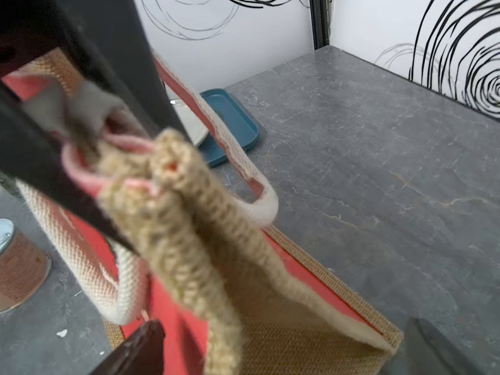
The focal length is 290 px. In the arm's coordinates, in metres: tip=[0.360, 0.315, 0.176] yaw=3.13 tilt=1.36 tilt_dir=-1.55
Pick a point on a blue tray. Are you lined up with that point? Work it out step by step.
Blue tray: pixel (240, 122)
Spot straight below the gripper: (287, 333)
Gap right in the picture ≈ -0.105 m
Gap up in the picture ≈ 0.397 m
Picture right, in the arm's axes = (cos(yaw), sin(yaw)) = (cos(3.13), sin(3.13)) = (-1.000, 0.012)
Picture up, in the arm's axes = (-sin(yaw), cos(yaw)) = (-0.012, -1.000)
Move = gap right × picture right + gap up × picture up = -0.105 × (-1.000, 0.012) + 0.397 × (-0.012, -1.000) = (0.100, -0.398) m
Target = tip + move = (0.360, 0.315) + (0.100, -0.398) = (0.460, -0.083) m
Distance to move = √(0.100² + (-0.398)²) = 0.410 m
Lined up (within 0.02 m)? 0.410 ≥ 0.02, so no
